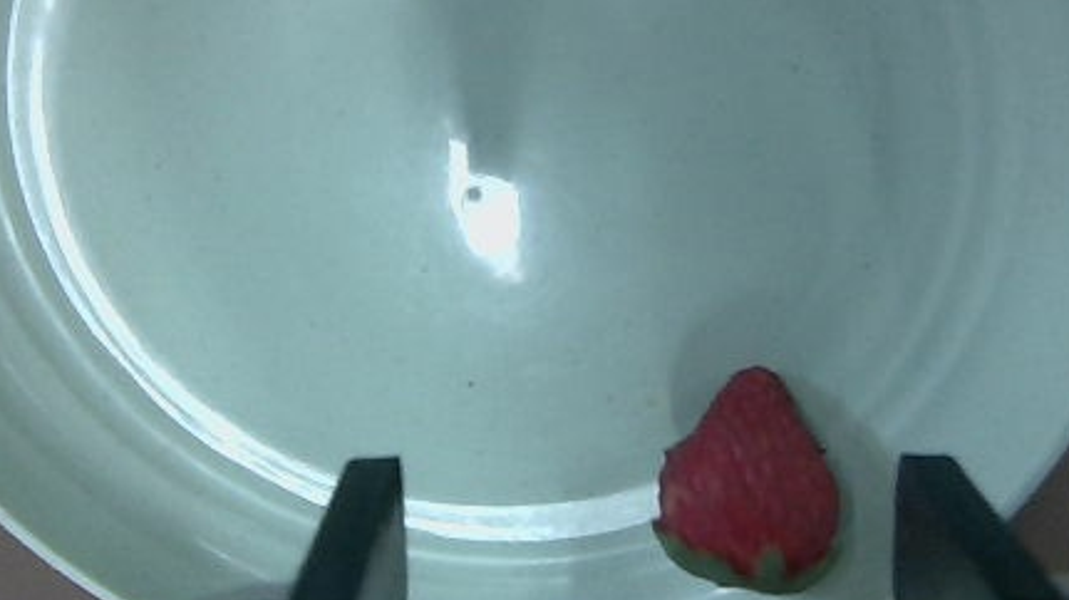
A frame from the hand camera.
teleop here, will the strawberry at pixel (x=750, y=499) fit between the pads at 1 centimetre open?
No
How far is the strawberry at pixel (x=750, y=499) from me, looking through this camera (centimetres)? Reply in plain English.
That's 18.8 centimetres.
